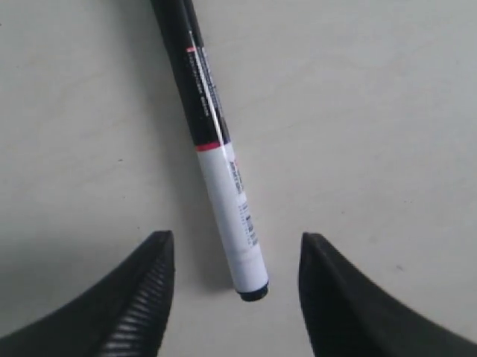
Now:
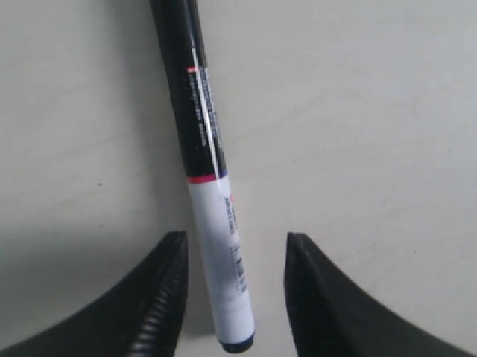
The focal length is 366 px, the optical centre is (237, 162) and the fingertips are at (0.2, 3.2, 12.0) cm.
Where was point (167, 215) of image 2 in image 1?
[180, 181]
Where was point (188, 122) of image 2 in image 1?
[191, 96]
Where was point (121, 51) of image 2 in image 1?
[126, 39]
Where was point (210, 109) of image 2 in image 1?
[210, 84]
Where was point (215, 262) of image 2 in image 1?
[226, 219]
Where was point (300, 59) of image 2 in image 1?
[291, 31]
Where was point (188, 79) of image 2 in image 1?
[187, 58]
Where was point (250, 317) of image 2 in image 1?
[263, 268]
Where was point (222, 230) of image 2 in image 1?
[230, 191]
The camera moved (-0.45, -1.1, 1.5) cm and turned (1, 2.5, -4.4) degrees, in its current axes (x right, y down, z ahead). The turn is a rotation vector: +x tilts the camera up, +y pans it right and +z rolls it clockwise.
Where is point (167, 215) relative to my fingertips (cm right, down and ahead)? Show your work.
In image 1: (180, 181)
Lens distortion: small
Corrected for the turn = (180, 181) rotated by (-1, -2.5, 4.4) degrees = (162, 182)
Disparity in y = 182 - 215 = -33 px
Pixels from centre = 182 - 162 = 20 px
Depth = (focal length * move down - pixels from centre * move ahead) / disparity = (366 * (-1.1) - 20 * 1.5) / (-33) = (-402.6 - 30) / (-33) = -432.6 / (-33) = 13.1 cm
Right of the camera = (x - centre x) * depth / focal length = (167 - 237) * 13.1 / 366 = -2.5 cm
Down from the camera = (y - centre y) * depth / focal length = (215 - 162) * 13.1 / 366 = 1.9 cm
From the fingertips = (right, down, depth) - fingertips = (-2.5, 1.9, 13.1) - (0.2, 3.2, 12.0) = (-2.7, -1.3, 1.1) cm
Between the fingers? no
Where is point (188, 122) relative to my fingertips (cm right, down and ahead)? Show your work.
In image 1: (191, 96)
Lens distortion: small
Corrected for the turn = (191, 96) rotated by (-1, -2.5, 4.4) degrees = (180, 98)
Disparity in y = 98 - 122 = -24 px
Pixels from centre = 98 - 162 = -64 px
Depth = (focal length * move down - pixels from centre * move ahead) / disparity = (366 * (-1.1) - (-64) * 1.5) / (-24) = (-402.6 - (-96)) / (-24) = -306.6 / (-24) = 12.8 cm
Right of the camera = (x - centre x) * depth / focal length = (188 - 237) * 12.8 / 366 = -1.7 cm
Down from the camera = (y - centre y) * depth / focal length = (122 - 162) * 12.8 / 366 = -1.4 cm
From the fingertips = (right, down, depth) - fingertips = (-1.7, -1.4, 12.8) - (0.2, 3.2, 12.0) = (-1.9, -4.6, 0.8) cm
Between the fingers? no
